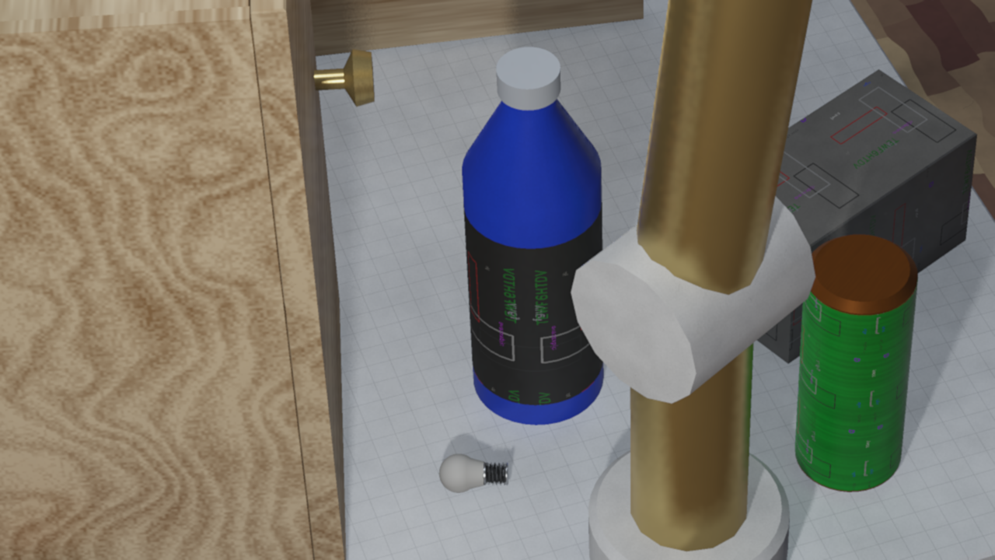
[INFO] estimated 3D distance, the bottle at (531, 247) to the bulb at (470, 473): 0.12 meters
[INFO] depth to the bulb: 1.49 meters
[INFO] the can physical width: 0.05 meters
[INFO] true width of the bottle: 0.07 meters
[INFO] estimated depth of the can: 1.42 meters
